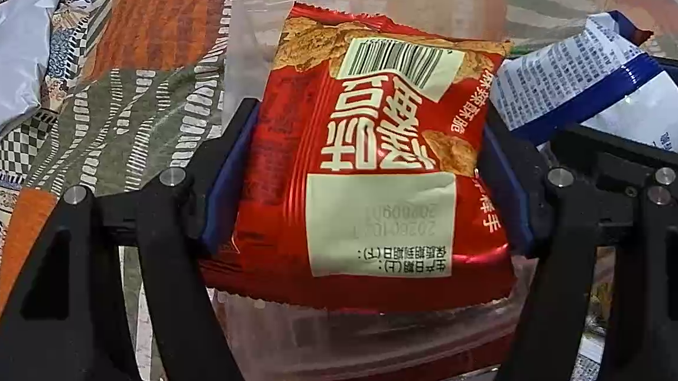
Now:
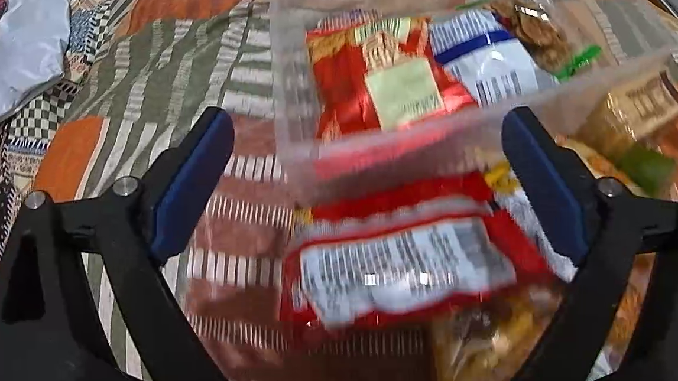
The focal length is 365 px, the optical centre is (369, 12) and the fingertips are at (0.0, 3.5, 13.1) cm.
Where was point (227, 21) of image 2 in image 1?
[192, 79]
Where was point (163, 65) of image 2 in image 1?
[120, 132]
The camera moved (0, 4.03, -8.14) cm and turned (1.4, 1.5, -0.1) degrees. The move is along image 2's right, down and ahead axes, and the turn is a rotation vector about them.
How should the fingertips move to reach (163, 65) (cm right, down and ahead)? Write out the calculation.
In image 1: (120, 132)
Lens distortion: too large to triangulate
Depth by eye ≈ 26.3 cm
Right of the camera ≈ -17.0 cm
Down from the camera ≈ 4.3 cm
From the fingertips = (right, down, depth) - fingertips = (-17.0, 4.3, 26.3) - (0.0, 3.5, 13.1) = (-17.0, 0.8, 13.2) cm
Is that point where the fingertips would close? no
